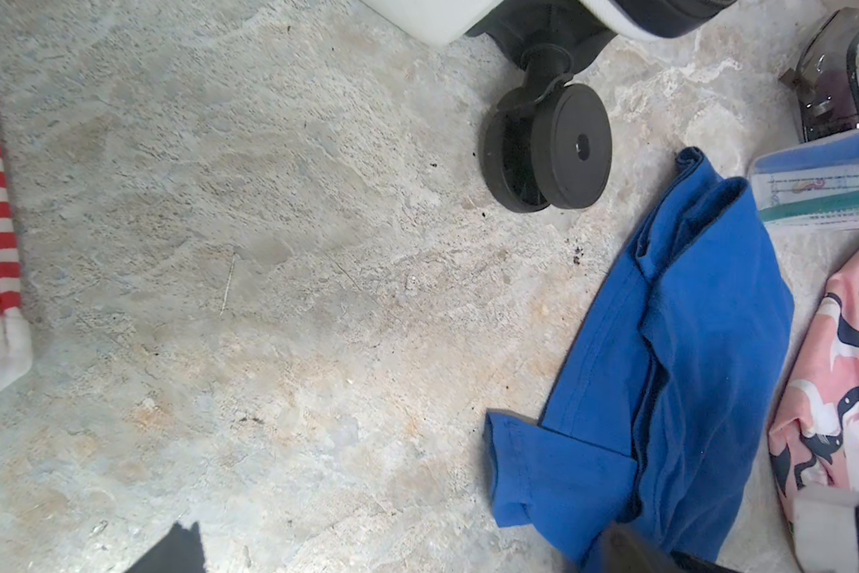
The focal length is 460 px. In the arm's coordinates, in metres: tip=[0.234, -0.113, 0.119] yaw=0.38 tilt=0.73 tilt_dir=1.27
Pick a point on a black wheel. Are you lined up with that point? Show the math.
Black wheel: at (571, 123)
Where the gripper would land, going straight down: (263, 436)
Error right in the image ≈ 0.131 m
Error up in the image ≈ 0.134 m
Image right, in the arm's axes = (cos(yaw), sin(yaw)) = (cos(0.38), sin(0.38)) = (0.929, 0.371)
Image up, in the arm's axes = (-sin(yaw), cos(yaw)) = (-0.371, 0.929)
Move = error right × image right + error up × image up = 0.131 × (0.929, 0.371) + 0.134 × (-0.371, 0.929) = (0.072, 0.173) m
Target = tip + move = (0.234, -0.113) + (0.072, 0.173) = (0.306, 0.060) m
Distance to move = √(0.072² + 0.173²) = 0.187 m
Lined up (within 0.02 m)? 0.187 ≥ 0.02, so no
